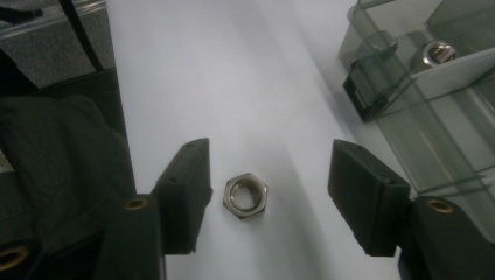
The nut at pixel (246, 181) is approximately 2.0 centimeters in width.
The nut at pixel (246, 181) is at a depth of 12.9 centimeters.
